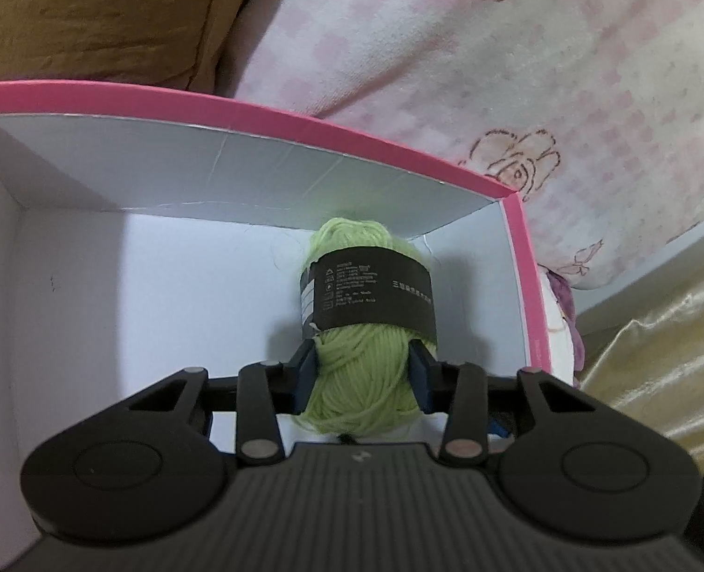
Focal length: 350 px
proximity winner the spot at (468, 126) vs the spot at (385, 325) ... the spot at (385, 325)
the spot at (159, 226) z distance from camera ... 181 mm
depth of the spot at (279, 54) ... 147 mm
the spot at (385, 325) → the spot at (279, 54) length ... 144 mm
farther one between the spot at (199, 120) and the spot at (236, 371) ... the spot at (236, 371)
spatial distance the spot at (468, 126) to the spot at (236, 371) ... 203 mm
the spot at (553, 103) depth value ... 174 mm
